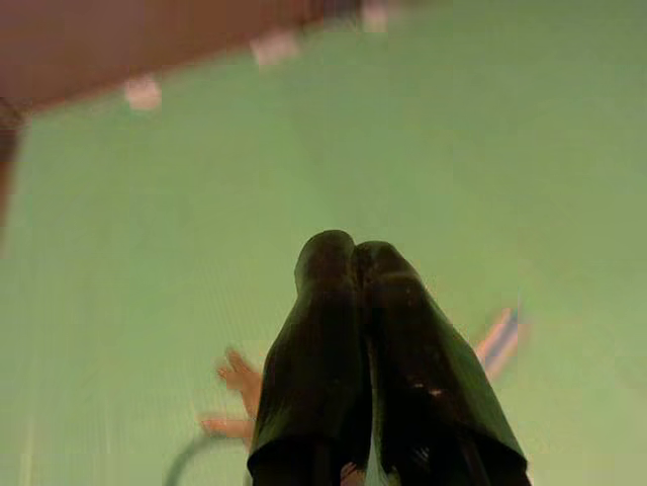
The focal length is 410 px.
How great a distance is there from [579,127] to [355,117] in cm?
16.6

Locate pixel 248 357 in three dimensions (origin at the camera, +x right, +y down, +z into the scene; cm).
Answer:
(-3.7, 5.9, 20.5)

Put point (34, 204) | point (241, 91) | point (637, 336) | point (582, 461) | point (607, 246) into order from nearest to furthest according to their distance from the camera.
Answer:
1. point (582, 461)
2. point (637, 336)
3. point (607, 246)
4. point (34, 204)
5. point (241, 91)

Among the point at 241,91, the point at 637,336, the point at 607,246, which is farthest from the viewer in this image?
the point at 241,91

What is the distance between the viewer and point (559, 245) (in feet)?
0.748

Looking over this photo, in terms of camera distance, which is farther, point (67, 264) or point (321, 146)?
point (321, 146)

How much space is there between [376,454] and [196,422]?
14.7 cm

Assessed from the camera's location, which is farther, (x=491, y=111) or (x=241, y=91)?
(x=241, y=91)

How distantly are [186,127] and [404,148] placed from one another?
0.604 feet

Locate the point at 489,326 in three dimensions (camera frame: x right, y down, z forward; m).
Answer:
(0.083, 0.042, 0.199)

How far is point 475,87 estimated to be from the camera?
1.111 feet

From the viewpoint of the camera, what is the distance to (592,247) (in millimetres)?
225

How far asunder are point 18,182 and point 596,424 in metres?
0.407

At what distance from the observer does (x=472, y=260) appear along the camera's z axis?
226mm

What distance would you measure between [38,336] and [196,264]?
94mm

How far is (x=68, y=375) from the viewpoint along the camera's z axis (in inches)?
8.30

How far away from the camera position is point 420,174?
0.276 meters

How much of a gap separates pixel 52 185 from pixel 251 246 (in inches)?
7.21

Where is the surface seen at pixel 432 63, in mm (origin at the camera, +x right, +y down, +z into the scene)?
(102, -162, 369)

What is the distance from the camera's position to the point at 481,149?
286mm

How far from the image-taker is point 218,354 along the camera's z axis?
208mm

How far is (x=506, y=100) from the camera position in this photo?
322mm

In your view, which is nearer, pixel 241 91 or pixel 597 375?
pixel 597 375
